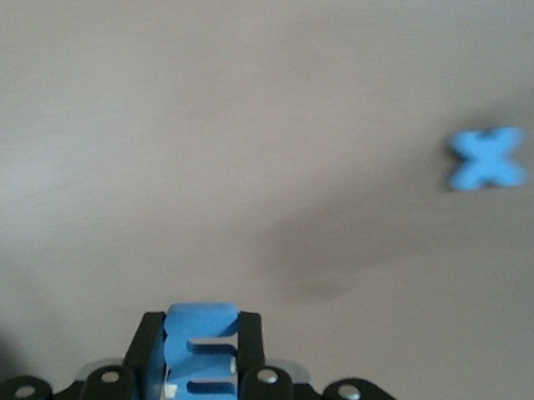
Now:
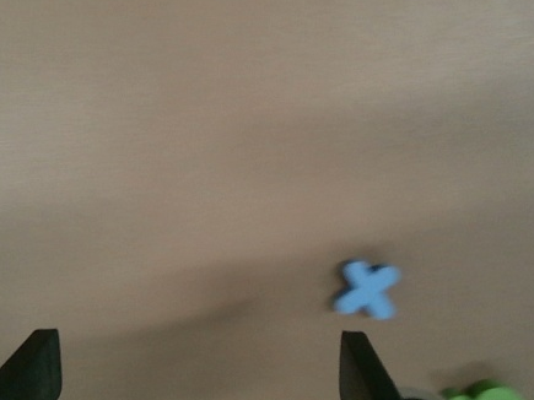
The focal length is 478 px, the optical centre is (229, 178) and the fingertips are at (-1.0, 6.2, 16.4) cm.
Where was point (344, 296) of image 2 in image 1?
[460, 172]
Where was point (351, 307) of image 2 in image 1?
[473, 181]
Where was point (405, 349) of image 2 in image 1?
out of view
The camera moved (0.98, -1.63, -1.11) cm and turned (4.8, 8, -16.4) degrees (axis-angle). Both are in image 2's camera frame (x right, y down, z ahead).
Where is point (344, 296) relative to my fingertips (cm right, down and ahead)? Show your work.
In image 1: (460, 172)
Lens distortion: small
Corrected for the turn = (460, 172) rotated by (-4.8, -8, 16.4) degrees = (372, 264)
Shift in y = 264 − 296 = -32 px
Pixels from centre = 264 − 178 = 86 px
Depth = (focal length × move down − pixels from centre × move ahead) / shift = (478 × (-1.63) − 86 × (-1.11)) / (-32) = (-779.14 − (-95.46)) / (-32) = -683.68 / (-32) = 21.4 cm
Right of the camera = (x − centre x) × depth / focal length = (344 − 229) × 21.4 / 478 = 5.1 cm
Down from the camera = (y − centre y) × depth / focal length = (296 − 178) × 21.4 / 478 = 5.3 cm
From the fingertips = (right, down, depth) − fingertips = (5.1, 5.3, 21.4) − (-1.0, 6.2, 16.4) = (6.1, -0.9, 5.0) cm
Would the fingertips close on that exact spot? no
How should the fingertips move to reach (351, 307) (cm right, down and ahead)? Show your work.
In image 1: (473, 181)
Lens distortion: small
Corrected for the turn = (473, 181) rotated by (-4.8, -8, 16.4) degrees = (381, 276)
Shift in y = 276 − 307 = -31 px
Pixels from centre = 276 − 178 = 98 px
Depth = (focal length × move down − pixels from centre × move ahead) / shift = (478 × (-1.63) − 98 × (-1.11)) / (-31) = (-779.14 − (-108.78)) / (-31) = -670.36 / (-31) = 21.6 cm
Right of the camera = (x − centre x) × depth / focal length = (351 − 229) × 21.6 / 478 = 5.5 cm
Down from the camera = (y − centre y) × depth / focal length = (307 − 178) × 21.6 / 478 = 5.8 cm
From the fingertips = (right, down, depth) − fingertips = (5.5, 5.8, 21.6) − (-1.0, 6.2, 16.4) = (6.5, -0.4, 5.2) cm
Would the fingertips close on that exact spot? no
